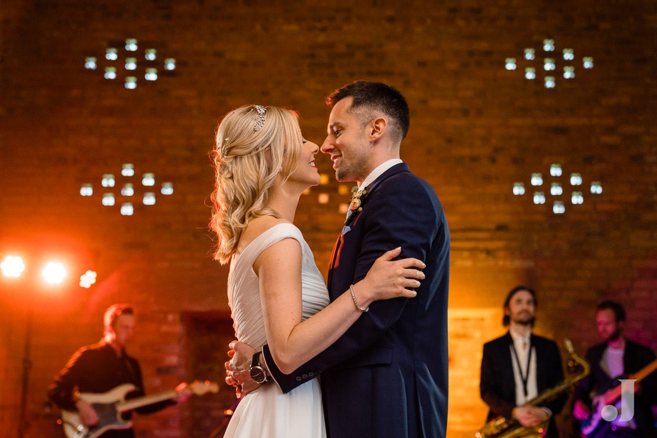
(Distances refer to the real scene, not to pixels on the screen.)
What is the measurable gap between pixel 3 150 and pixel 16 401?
7.46 ft

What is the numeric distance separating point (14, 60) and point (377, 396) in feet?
19.1

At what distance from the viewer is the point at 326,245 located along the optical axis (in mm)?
6148

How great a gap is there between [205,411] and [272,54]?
133 inches

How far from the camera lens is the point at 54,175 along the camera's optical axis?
246 inches

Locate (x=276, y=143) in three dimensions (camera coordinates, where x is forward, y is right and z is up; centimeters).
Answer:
(244, -19, 27)

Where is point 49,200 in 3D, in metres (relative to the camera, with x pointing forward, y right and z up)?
(6.20, -2.56, 0.17)

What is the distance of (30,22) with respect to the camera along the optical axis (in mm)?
6492

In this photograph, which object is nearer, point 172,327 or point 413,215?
point 413,215

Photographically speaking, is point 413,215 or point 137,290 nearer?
point 413,215

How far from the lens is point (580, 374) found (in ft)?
18.3

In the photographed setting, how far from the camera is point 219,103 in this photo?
6.36m

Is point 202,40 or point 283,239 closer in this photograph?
point 283,239

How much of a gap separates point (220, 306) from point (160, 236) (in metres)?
0.86

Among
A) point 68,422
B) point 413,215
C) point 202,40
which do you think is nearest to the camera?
point 413,215

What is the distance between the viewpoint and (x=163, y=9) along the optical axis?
6.49 m

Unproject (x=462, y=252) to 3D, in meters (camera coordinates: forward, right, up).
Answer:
(6.11, 1.22, -0.30)

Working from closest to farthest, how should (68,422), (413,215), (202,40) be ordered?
(413,215), (68,422), (202,40)

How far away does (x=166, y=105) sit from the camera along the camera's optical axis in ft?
20.9

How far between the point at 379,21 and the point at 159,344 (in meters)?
3.62

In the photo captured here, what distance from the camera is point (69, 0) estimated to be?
6520 millimetres

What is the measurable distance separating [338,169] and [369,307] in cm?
72

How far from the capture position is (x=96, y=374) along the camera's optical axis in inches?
220
